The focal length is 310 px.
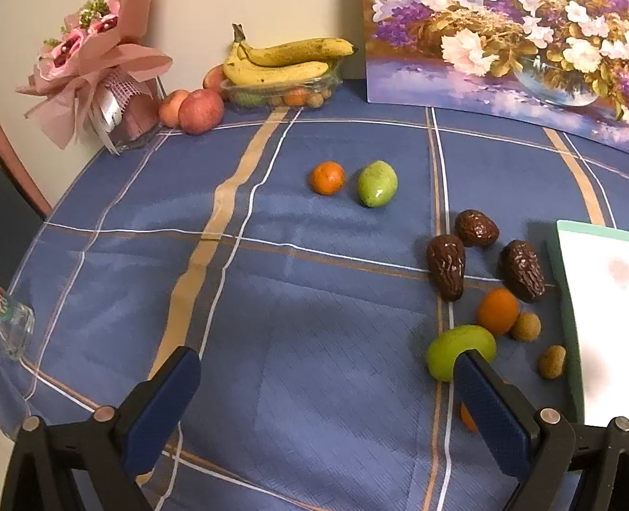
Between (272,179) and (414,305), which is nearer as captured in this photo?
(414,305)

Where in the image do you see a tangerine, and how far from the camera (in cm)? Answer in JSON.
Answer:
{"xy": [327, 179], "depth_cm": 29.5}

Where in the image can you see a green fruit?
[457,348]

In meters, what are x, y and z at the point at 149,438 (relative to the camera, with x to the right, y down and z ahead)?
(-0.046, 0.051, 0.064)

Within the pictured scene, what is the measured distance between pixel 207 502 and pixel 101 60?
50.8cm

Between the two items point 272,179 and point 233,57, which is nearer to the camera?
point 272,179

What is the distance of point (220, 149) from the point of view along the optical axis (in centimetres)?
39.3

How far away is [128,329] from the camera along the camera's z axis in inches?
9.80

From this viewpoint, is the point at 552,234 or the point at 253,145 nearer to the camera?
the point at 552,234

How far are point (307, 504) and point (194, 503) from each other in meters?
0.086

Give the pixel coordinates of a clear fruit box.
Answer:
(323, 90)

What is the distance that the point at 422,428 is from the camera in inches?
6.90

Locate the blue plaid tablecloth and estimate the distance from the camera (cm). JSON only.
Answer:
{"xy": [270, 308], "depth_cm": 24.6}

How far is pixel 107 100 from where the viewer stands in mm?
330

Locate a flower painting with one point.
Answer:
(513, 20)

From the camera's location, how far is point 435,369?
0.592 ft

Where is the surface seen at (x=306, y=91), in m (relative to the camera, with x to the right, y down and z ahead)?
(-0.013, -0.245, 0.408)

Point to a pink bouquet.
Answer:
(96,55)

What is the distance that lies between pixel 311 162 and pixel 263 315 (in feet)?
0.618

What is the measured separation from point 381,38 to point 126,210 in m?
0.425

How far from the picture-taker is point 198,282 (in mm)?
269

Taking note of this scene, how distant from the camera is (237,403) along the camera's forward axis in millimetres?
203

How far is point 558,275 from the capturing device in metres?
0.206
